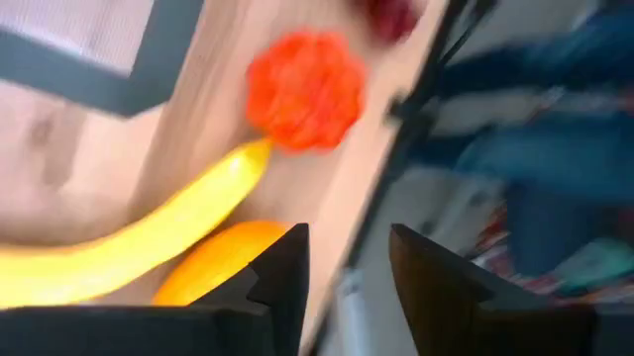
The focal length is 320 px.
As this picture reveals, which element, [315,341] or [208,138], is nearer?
[208,138]

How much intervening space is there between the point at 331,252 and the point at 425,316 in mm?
222

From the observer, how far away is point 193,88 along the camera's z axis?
208 millimetres

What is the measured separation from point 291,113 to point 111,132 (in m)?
0.110

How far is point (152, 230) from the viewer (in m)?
0.183

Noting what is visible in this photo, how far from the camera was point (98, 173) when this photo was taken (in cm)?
19.3

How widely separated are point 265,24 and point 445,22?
0.569ft

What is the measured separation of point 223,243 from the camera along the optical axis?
0.205m

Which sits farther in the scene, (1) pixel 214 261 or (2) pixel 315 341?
(2) pixel 315 341

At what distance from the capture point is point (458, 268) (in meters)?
0.071

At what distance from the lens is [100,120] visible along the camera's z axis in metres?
0.187

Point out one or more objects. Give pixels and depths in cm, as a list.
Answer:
- ridged red-orange fruit (304, 91): 18.6 cm
- yellow banana (129, 246): 17.9 cm

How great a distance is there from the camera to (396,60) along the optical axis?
0.278 meters

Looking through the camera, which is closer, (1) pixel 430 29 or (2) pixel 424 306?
(2) pixel 424 306

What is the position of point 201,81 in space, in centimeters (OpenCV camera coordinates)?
(-7.7, -6.5, 20.9)

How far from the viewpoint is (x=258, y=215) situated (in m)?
0.251

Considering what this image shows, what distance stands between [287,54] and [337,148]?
10.4 cm

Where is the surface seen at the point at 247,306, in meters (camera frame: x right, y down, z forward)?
(-0.013, 0.022, 0.055)
